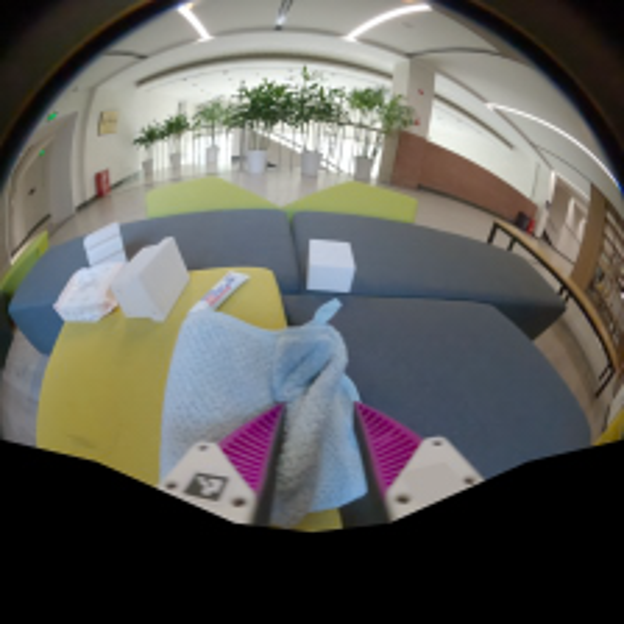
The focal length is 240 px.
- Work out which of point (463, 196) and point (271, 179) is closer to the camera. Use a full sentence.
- The nearer to the camera, of point (463, 196) and point (271, 179), is point (271, 179).
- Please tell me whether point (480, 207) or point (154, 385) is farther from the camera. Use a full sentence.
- Between point (480, 207) and point (154, 385), the greater distance from the camera belongs to point (480, 207).
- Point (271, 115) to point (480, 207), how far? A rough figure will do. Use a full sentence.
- Point (271, 115) and point (480, 207) sit about 17 ft from each other.
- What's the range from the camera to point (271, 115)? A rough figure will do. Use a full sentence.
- Point (271, 115) lies at roughly 9 ft from the camera.
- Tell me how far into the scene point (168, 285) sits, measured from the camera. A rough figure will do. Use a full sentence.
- From the viewpoint of this photo, point (168, 285) is 1 ft away.
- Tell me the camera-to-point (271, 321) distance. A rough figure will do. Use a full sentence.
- The z-distance from the camera to point (271, 321) is 1 ft.
